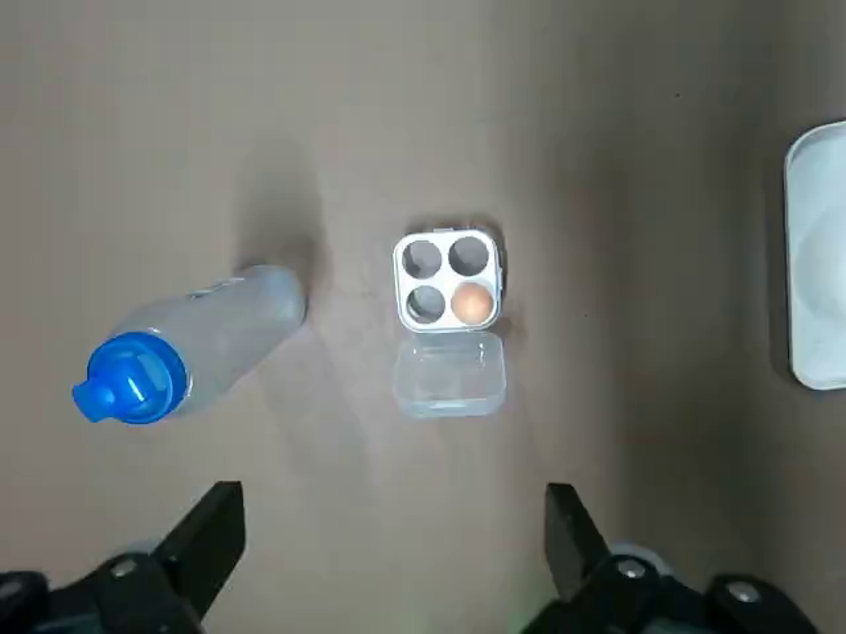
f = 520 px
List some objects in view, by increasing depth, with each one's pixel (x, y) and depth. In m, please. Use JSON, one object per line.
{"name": "clear plastic bottle", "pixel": [177, 355], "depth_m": 0.348}
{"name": "white tray", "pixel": [816, 164], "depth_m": 0.490}
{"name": "brown egg", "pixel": [472, 304], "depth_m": 0.510}
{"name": "white egg container", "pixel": [428, 267], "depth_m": 0.535}

